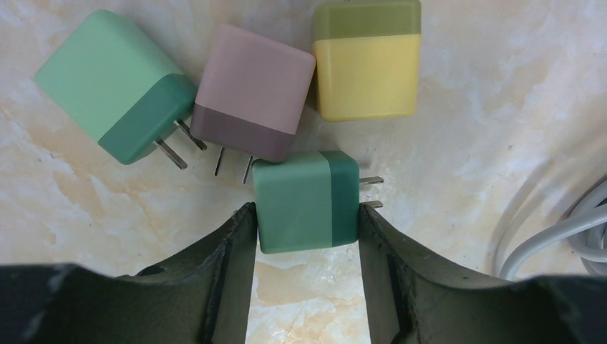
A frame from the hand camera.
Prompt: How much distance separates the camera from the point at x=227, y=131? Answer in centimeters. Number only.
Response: 12.2

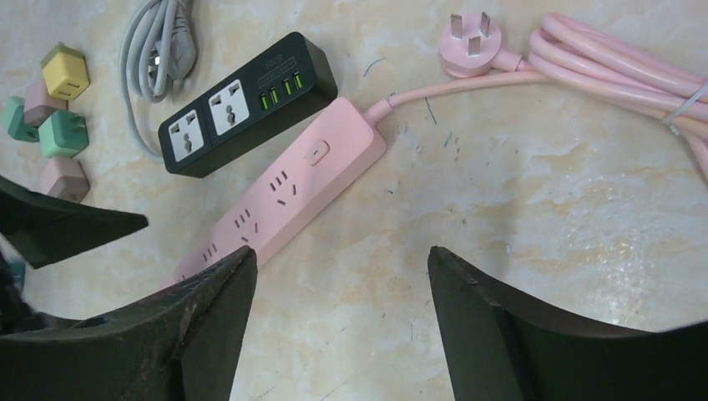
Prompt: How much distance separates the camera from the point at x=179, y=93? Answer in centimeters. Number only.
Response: 34.7

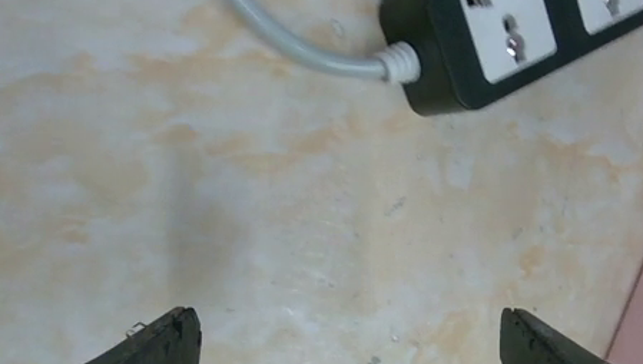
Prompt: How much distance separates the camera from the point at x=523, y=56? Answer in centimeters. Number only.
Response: 22.3

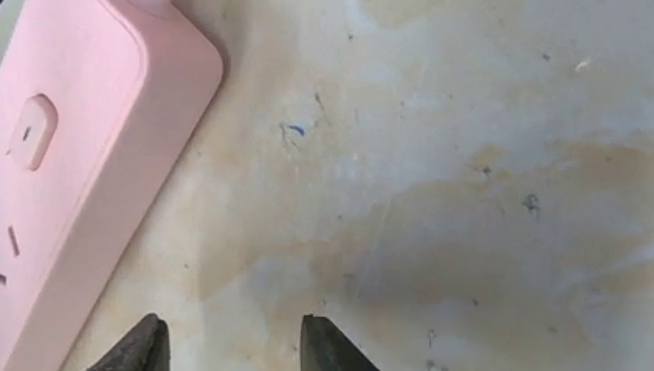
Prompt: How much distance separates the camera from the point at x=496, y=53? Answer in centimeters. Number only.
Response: 13.3

